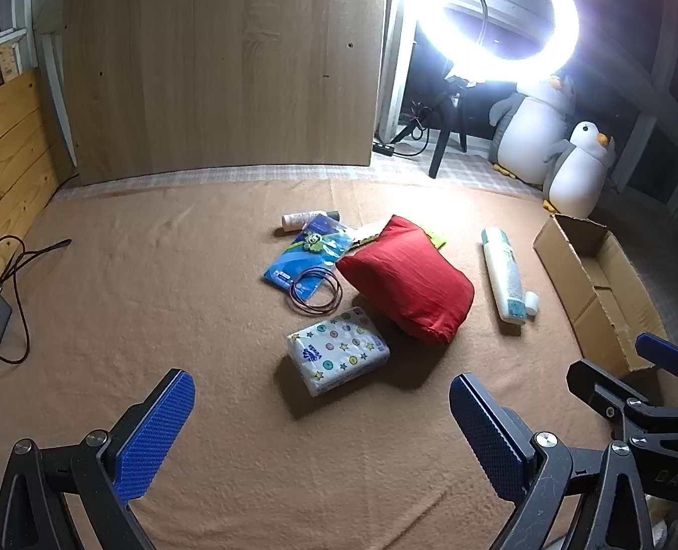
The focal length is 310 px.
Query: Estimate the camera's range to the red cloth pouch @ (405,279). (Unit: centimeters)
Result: Roughly 26.6 cm
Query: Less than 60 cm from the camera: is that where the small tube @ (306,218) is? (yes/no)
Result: Yes
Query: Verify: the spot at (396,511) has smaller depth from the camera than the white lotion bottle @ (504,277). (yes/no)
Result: Yes
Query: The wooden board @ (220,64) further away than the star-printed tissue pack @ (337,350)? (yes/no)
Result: Yes
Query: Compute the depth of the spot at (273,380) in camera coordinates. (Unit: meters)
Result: Roughly 0.256 m
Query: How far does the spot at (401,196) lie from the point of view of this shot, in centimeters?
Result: Roughly 46.0 cm
